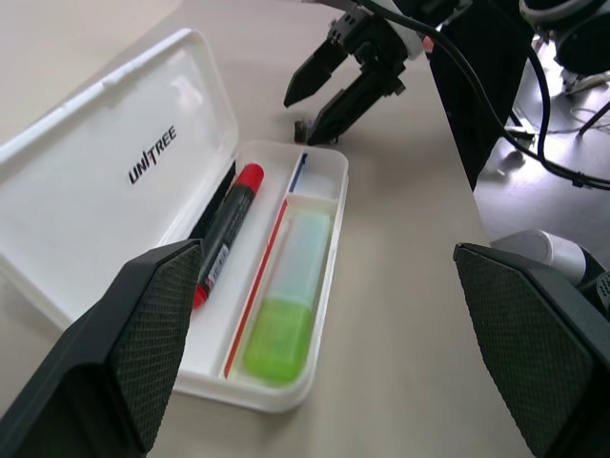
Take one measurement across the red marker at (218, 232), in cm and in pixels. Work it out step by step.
Physical size ≈ 1.7 cm
Endpoints: (209, 228), (234, 240)
Size in the image = √((234 - 209)² + (240 - 228)²) = 28 px
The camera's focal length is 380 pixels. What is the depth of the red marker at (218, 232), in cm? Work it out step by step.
Depth = focal length · physical size / size in the image = 380 · 1.7 / 28 = 23.1 cm
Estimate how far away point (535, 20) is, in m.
0.310
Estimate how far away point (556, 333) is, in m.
0.063
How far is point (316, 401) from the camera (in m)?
0.166
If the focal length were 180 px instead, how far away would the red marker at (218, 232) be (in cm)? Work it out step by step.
Depth = focal length · physical size / size in the image = 180 · 1.7 / 28 = 10.9 cm
